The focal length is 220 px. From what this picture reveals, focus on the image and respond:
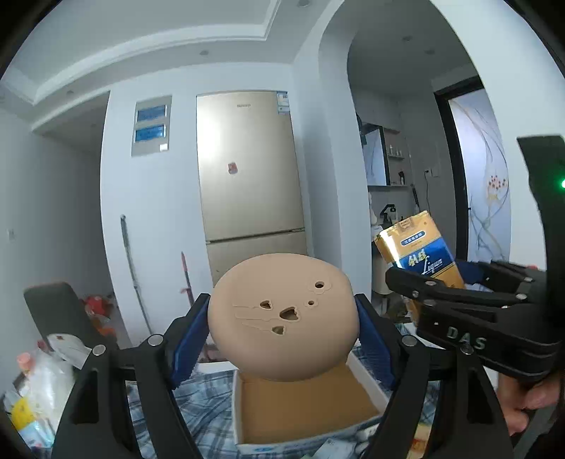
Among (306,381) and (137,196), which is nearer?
(306,381)

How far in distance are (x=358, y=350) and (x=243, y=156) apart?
99.6cm

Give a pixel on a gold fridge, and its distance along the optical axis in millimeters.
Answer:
[247, 170], 1064 millimeters

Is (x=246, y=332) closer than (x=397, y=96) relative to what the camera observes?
Yes

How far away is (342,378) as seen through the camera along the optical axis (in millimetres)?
363

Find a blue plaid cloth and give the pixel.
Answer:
(197, 406)

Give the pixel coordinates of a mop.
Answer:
(134, 275)

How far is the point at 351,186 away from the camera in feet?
4.299

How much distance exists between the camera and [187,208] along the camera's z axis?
1.481m

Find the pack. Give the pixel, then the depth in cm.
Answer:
(420,250), 15.0 cm

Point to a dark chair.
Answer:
(57, 310)

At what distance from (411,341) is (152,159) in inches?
70.38

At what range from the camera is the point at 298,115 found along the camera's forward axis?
5.343 ft

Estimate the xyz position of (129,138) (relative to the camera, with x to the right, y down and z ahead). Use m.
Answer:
(-1.233, -0.802, 1.285)

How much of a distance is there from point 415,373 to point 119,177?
1899 mm

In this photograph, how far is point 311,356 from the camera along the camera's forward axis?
0.266 feet

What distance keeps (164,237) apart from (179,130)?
0.833 m

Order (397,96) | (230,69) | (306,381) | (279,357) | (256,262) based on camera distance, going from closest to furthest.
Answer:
(279,357) → (256,262) → (306,381) → (230,69) → (397,96)

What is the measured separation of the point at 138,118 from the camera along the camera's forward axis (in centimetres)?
128.2

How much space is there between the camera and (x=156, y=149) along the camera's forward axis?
4.479 feet

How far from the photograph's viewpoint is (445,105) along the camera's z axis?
1296mm

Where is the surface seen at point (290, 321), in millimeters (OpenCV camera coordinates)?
(3, 36, 90)

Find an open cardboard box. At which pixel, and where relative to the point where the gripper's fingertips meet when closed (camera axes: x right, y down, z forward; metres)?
(304, 406), offset (0.039, 0.266, 0.170)
